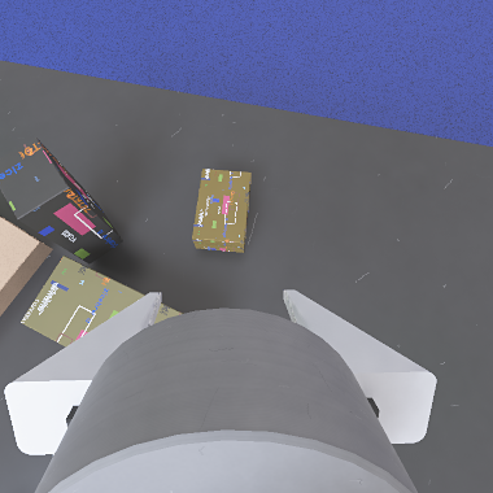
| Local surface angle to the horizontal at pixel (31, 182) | 0° |
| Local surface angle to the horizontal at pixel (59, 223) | 90° |
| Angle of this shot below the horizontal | 72° |
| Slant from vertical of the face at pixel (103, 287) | 90° |
